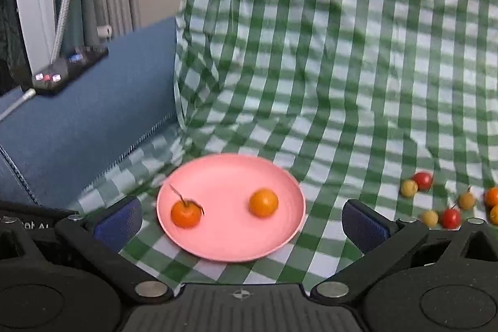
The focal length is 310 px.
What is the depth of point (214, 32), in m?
0.677
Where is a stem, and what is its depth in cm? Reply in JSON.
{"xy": [177, 193], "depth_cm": 42.4}
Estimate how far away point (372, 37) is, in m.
0.617
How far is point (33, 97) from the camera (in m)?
0.355
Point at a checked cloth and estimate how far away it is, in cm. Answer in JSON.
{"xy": [369, 57], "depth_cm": 62.1}
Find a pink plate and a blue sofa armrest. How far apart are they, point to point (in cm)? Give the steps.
Pink plate: pixel (229, 242), depth ≈ 36.6 cm
Blue sofa armrest: pixel (73, 123), depth ≈ 36.5 cm
Gap across the image ≈ 25.7 cm
Depth gap = 36.6 − 36.5 = 0.1 cm
Distance = √(gap across the image² + depth gap²) = √(25.7² + 0.1²) = 25.7 cm
